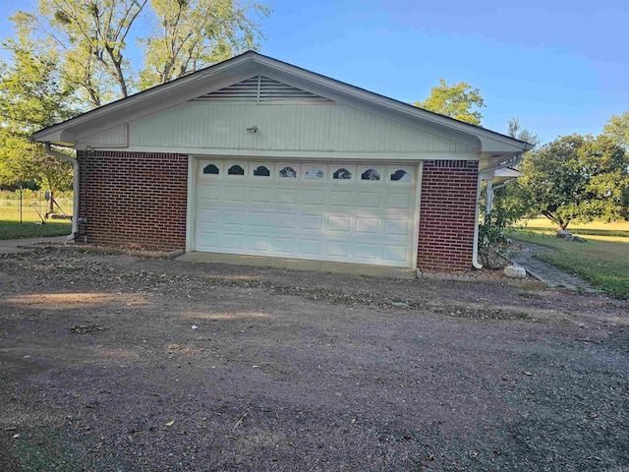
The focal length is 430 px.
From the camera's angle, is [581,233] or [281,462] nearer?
[281,462]

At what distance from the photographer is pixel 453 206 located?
345 inches

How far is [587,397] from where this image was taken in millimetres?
3457

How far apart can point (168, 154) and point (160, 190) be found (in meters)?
0.84

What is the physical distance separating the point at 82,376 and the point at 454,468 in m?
2.85

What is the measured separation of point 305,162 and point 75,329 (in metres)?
6.21

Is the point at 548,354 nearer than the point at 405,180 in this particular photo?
Yes

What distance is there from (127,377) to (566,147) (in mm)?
29622

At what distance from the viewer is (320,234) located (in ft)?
32.0

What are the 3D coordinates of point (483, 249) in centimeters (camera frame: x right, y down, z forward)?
(371, 29, 942)

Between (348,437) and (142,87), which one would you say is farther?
(142,87)

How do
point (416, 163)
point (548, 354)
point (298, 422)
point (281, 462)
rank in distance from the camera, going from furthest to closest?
point (416, 163)
point (548, 354)
point (298, 422)
point (281, 462)

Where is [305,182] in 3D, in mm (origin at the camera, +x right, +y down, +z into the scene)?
(-213, -1219, 9734)

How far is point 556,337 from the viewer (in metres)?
5.04

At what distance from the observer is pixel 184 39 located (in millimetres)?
22266

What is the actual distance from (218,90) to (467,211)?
19.8 ft

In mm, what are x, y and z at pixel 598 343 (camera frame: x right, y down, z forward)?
(3232, 1227, 4875)

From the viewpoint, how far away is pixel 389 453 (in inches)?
101

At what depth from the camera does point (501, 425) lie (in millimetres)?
2961

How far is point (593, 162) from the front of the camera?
25.7m

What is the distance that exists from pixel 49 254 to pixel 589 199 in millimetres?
27319

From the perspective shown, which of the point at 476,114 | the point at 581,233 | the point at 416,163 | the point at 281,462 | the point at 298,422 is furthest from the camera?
the point at 476,114

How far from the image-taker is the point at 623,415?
3174 millimetres
